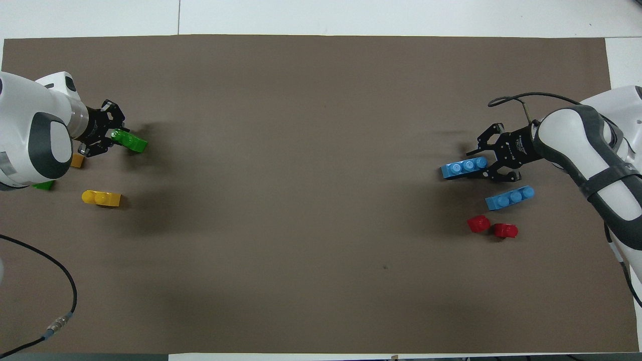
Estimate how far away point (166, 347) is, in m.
0.805
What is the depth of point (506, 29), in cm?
90.6
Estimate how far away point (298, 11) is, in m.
0.909
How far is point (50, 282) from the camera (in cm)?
82.9
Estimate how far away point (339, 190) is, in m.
0.853
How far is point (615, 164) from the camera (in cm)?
45.8
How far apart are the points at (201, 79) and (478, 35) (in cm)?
73.1
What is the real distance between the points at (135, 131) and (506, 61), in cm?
97.0
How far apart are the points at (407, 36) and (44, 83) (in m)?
0.813
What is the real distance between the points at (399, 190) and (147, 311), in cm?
67.1
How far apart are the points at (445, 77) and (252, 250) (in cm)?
65.9
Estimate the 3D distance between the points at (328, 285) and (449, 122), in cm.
50.9
